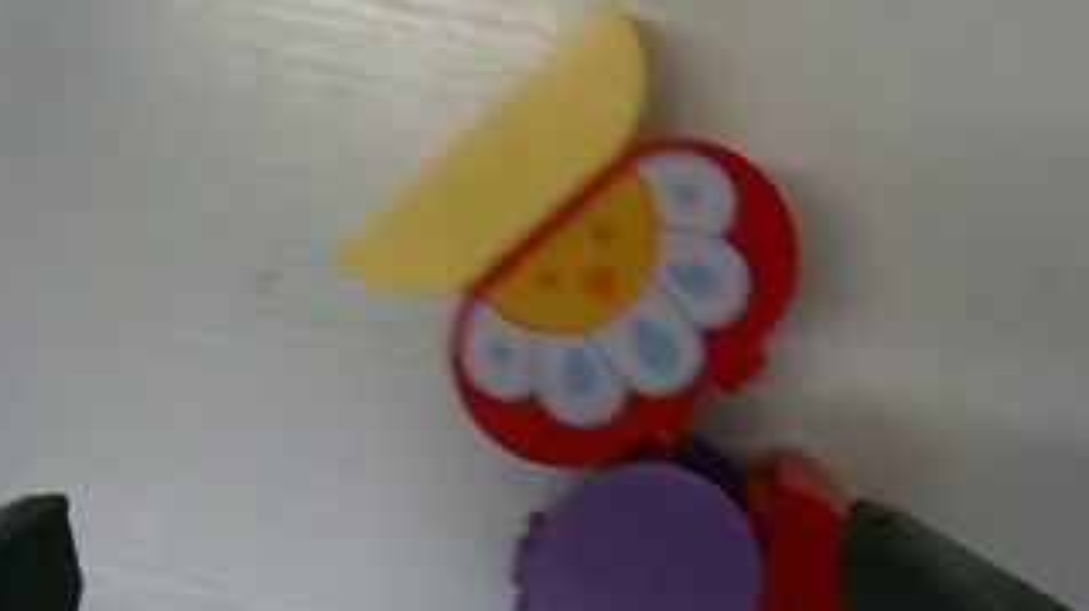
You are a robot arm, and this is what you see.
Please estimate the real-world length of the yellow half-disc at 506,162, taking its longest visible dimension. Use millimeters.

59 millimeters

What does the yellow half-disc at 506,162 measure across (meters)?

0.019 meters

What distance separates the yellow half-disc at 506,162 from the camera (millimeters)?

223 millimeters

